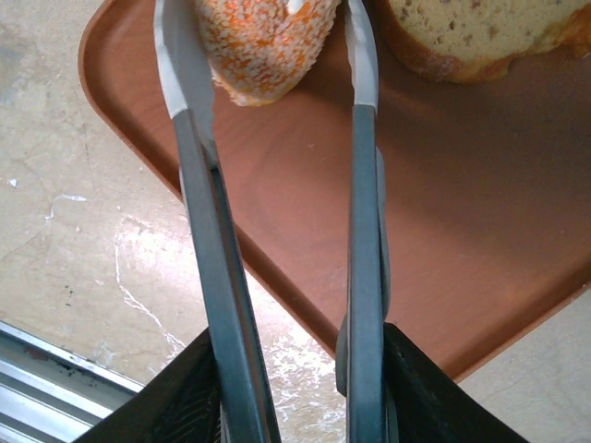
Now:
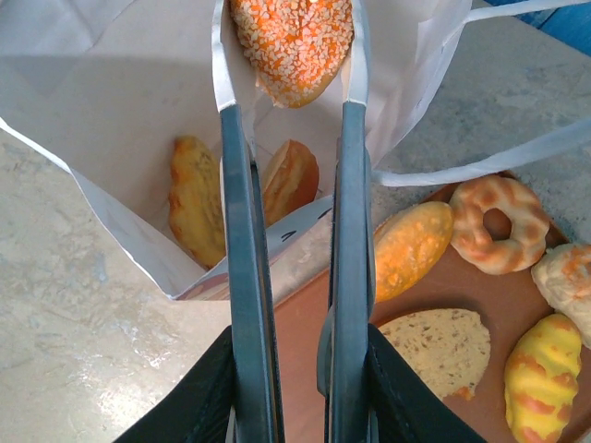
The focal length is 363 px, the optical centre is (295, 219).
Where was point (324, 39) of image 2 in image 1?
moved
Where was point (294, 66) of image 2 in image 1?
moved
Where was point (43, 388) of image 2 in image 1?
out of view
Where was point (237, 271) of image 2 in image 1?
moved
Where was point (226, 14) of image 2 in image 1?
moved
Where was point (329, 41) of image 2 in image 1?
moved
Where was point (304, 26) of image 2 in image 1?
moved
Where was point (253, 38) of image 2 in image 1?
moved
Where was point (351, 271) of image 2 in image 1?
moved
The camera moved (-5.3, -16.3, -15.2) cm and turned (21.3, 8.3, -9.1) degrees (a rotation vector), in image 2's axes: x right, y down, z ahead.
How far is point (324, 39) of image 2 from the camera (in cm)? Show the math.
In image 1: it moved, so can't triangulate
Depth ~ 14.1 cm
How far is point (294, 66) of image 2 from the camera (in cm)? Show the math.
In image 1: it moved, so can't triangulate
Depth ~ 14.7 cm
